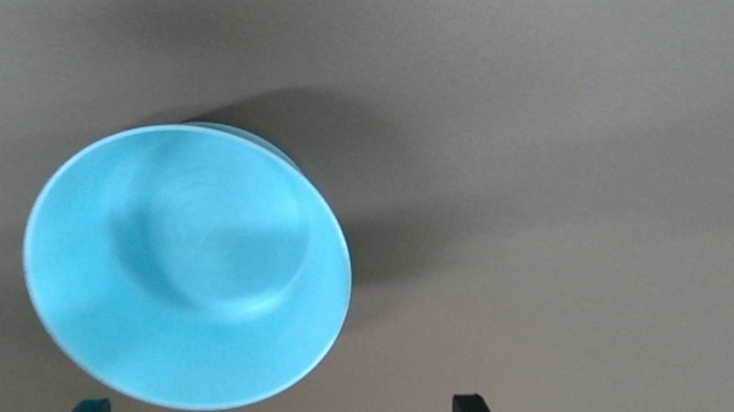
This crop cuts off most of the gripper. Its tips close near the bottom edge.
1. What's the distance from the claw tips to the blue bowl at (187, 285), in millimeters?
It measures 115 millimeters.
